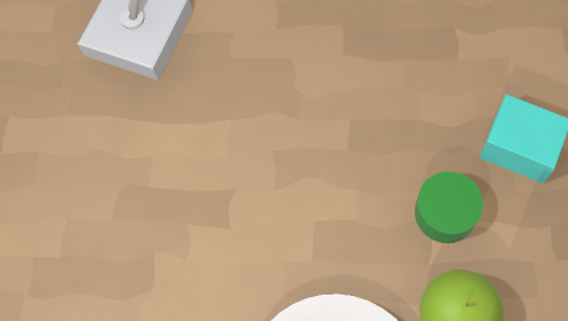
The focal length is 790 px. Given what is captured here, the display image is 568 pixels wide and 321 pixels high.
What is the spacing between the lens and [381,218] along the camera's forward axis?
28.53 inches

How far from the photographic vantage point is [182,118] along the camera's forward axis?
771mm

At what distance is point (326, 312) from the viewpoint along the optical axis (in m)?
0.685

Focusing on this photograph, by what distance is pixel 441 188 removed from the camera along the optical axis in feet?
2.285

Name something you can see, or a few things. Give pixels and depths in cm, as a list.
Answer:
- cylinder [448, 206]: 69.0 cm
- box [526, 139]: 69.5 cm

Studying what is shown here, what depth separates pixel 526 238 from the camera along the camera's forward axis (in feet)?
2.329

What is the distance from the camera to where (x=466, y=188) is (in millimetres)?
695

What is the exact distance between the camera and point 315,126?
75.9 centimetres
